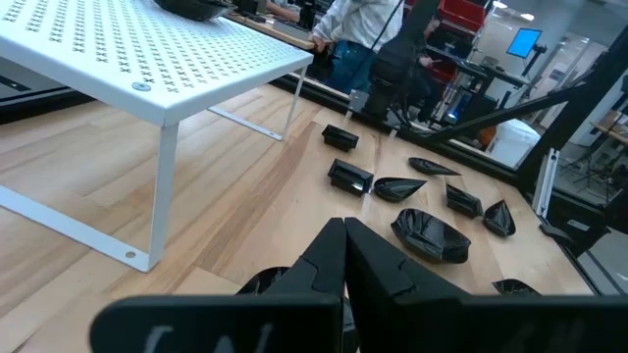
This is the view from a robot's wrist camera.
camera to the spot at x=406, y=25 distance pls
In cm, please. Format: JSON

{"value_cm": 64.0}

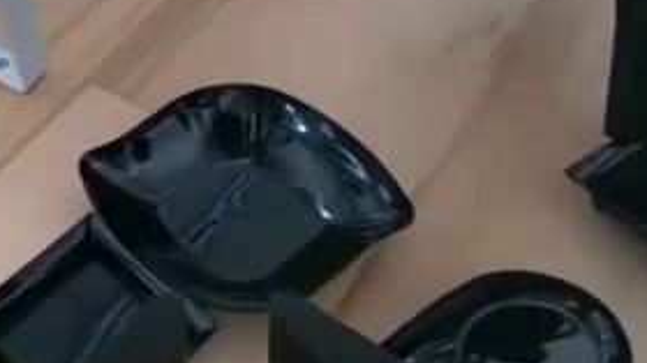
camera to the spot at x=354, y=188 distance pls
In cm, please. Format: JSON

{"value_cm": 25.9}

